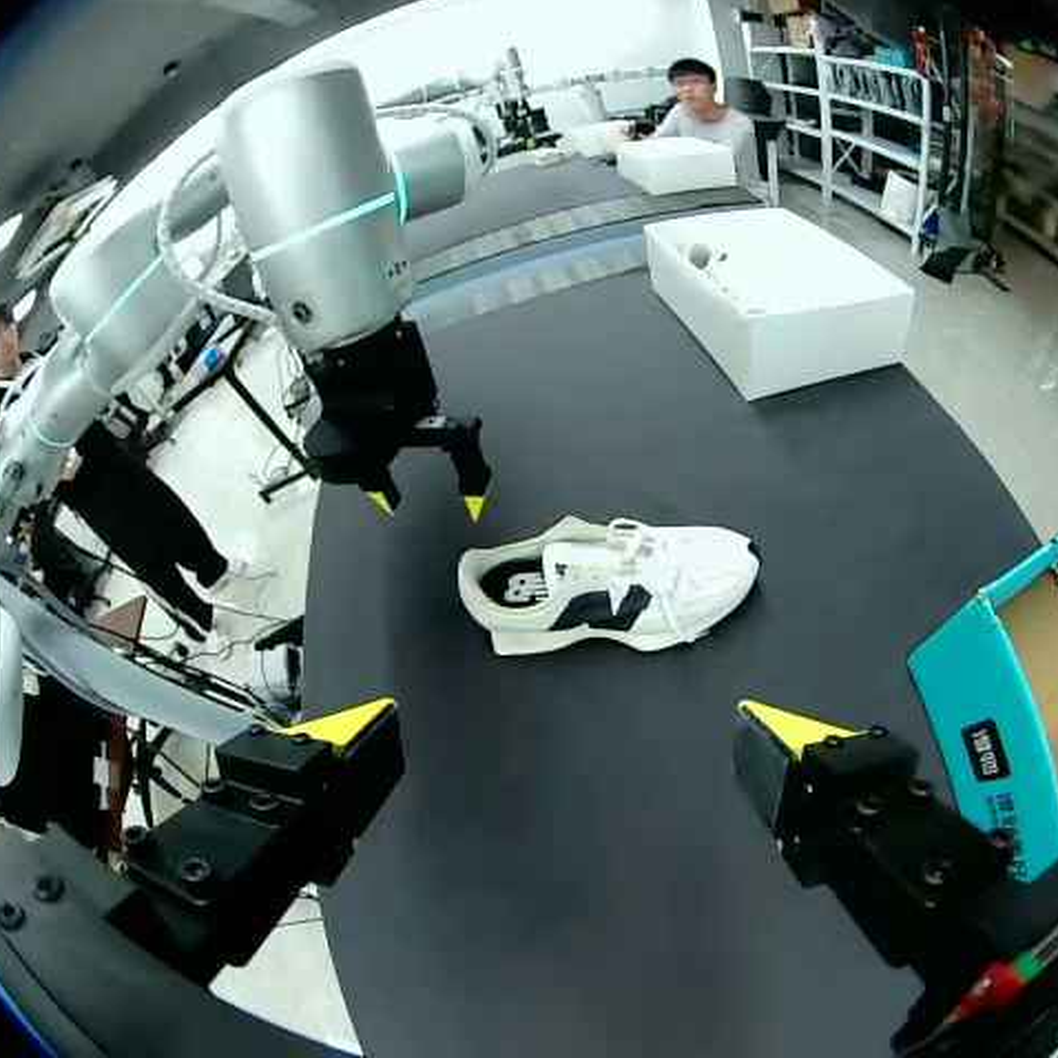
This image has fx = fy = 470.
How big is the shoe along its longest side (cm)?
28.0
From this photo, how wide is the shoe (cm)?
11.2
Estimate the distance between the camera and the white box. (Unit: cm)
65.3
